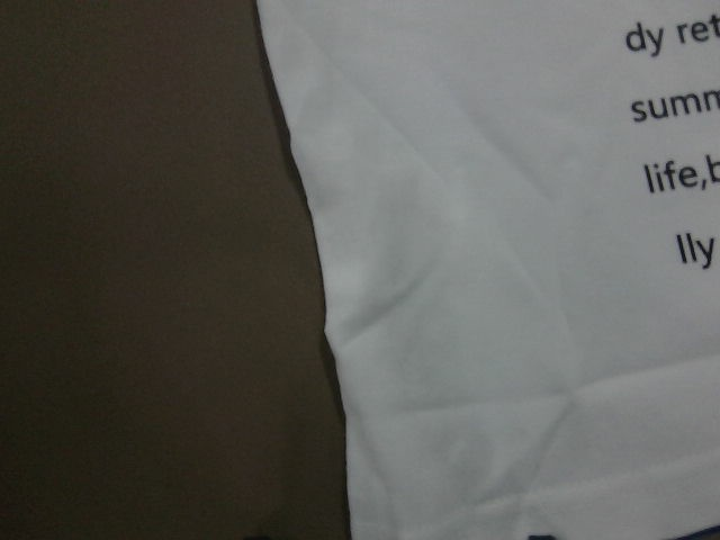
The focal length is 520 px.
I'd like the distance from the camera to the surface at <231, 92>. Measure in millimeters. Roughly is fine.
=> 154
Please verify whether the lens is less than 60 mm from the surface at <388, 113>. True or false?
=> false
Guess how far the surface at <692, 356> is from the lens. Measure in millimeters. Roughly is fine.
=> 153
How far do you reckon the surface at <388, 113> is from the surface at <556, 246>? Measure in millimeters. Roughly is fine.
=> 63
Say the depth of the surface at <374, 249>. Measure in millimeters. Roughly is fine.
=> 150
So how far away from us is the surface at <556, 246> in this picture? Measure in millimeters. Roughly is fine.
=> 154
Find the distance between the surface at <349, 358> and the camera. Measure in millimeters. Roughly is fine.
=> 147
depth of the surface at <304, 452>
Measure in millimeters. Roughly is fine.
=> 145
